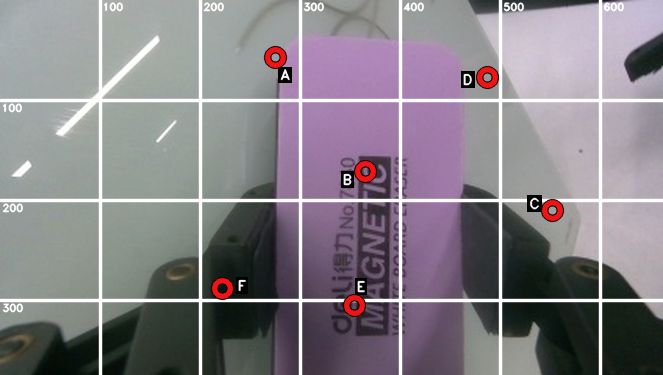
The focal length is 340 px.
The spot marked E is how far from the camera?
3.0 inches
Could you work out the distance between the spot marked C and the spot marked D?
4.5 inches
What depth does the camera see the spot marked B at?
3.2 inches
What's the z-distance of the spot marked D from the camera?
7.4 inches
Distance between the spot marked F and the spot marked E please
1.2 inches
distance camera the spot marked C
9.3 inches
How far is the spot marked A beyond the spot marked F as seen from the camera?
2.1 inches
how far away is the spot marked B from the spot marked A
2.5 inches
